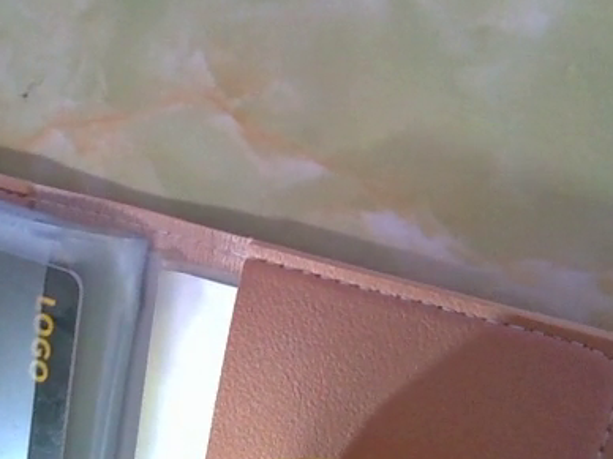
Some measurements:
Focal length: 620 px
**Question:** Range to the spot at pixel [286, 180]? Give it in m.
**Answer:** Estimated at 0.099 meters.

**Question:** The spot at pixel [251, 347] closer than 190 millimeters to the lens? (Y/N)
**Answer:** Y

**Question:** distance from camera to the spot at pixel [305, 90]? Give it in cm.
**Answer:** Depth: 9.7 centimeters.

